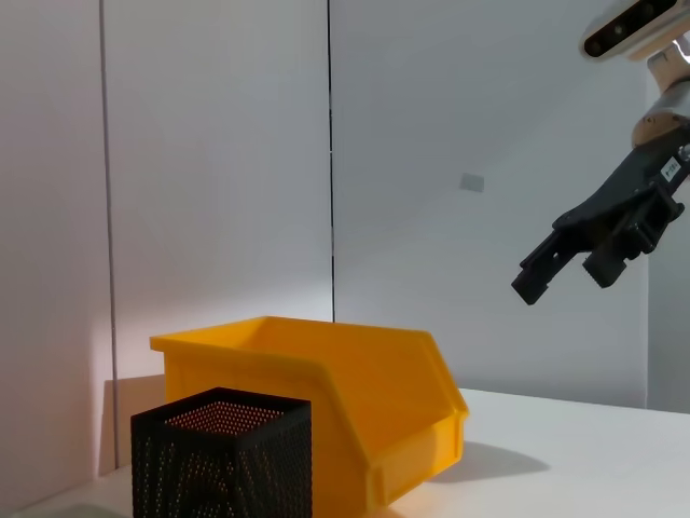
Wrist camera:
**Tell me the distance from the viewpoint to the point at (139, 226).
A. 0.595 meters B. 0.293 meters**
A

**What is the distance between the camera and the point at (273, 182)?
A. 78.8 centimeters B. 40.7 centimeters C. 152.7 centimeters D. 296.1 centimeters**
A

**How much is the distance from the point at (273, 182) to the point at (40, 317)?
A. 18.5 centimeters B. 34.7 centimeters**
B

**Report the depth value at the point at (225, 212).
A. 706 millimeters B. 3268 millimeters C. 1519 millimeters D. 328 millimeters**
A

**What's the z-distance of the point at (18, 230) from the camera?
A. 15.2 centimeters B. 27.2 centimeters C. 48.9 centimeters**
C

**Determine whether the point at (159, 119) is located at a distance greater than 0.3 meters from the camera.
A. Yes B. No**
A

